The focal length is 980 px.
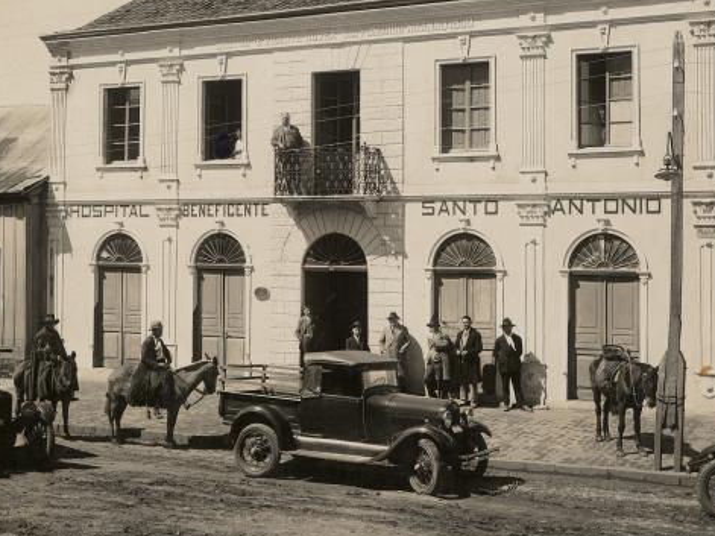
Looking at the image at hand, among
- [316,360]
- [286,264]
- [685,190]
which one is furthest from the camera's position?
[286,264]

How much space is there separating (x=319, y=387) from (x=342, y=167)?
325 inches

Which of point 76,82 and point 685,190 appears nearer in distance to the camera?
point 685,190

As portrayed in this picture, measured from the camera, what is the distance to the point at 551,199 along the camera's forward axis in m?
18.7

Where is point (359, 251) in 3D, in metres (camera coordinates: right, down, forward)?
(0.04, -0.36, 20.92)

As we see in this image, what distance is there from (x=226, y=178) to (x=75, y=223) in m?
4.38

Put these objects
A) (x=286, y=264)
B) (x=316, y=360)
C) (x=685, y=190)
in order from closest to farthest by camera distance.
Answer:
(x=316, y=360) < (x=685, y=190) < (x=286, y=264)

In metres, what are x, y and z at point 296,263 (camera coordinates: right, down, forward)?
(-1.31, -0.10, 21.37)

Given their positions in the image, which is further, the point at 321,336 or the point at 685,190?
the point at 321,336

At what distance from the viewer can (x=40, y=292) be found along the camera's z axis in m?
24.2

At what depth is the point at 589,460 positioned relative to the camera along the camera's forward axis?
548 inches

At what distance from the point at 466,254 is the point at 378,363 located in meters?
6.99

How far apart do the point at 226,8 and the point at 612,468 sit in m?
14.2

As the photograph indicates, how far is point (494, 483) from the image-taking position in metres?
13.0

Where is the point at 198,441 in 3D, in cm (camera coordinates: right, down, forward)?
(-251, 274, 1583)

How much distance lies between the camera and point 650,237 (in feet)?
58.2

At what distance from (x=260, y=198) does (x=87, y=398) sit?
552cm

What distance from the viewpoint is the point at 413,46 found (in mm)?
19964

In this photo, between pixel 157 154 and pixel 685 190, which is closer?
pixel 685 190

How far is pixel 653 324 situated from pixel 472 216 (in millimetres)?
4125

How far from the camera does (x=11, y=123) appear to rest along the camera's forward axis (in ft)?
90.1

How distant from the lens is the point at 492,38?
62.8 feet

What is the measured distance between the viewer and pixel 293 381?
14647 millimetres
